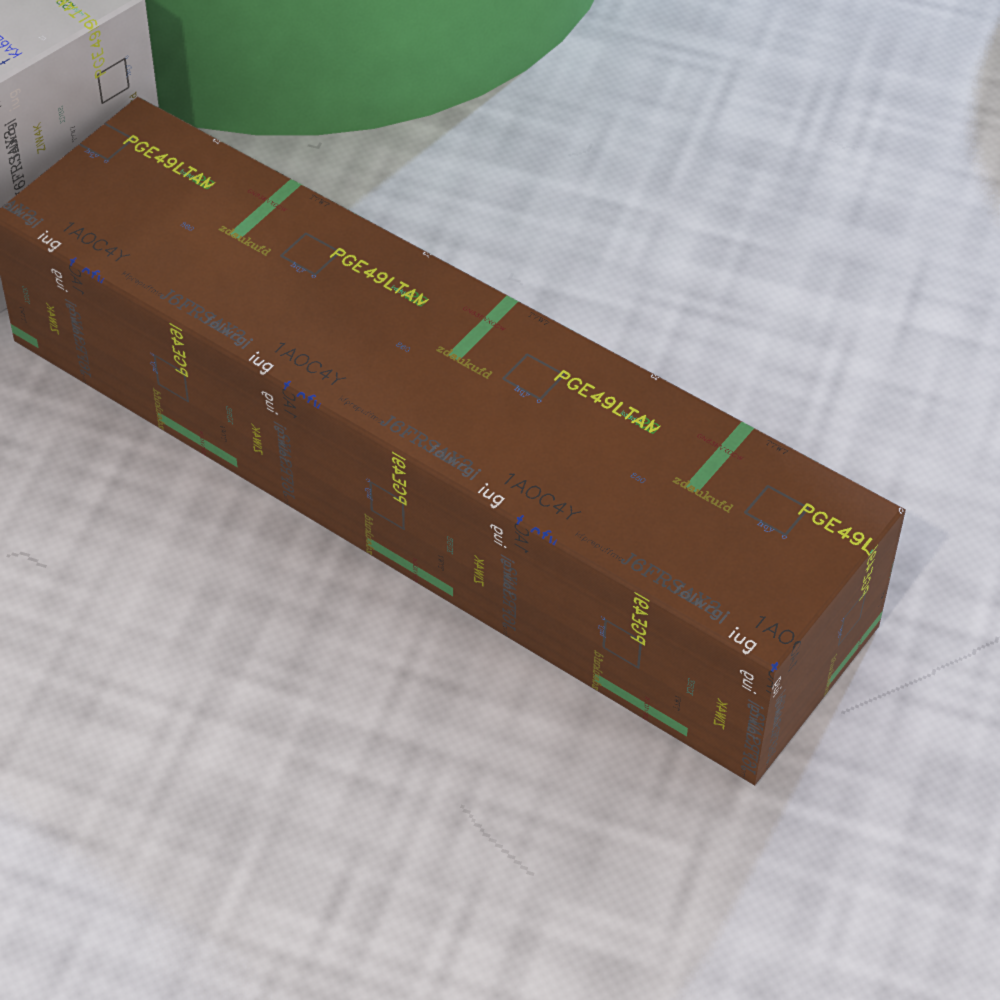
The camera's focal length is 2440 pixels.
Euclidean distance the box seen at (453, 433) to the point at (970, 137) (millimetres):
183
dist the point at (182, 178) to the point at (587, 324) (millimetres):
97
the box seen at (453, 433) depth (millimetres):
478
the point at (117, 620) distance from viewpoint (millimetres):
498
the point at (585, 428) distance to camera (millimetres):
479
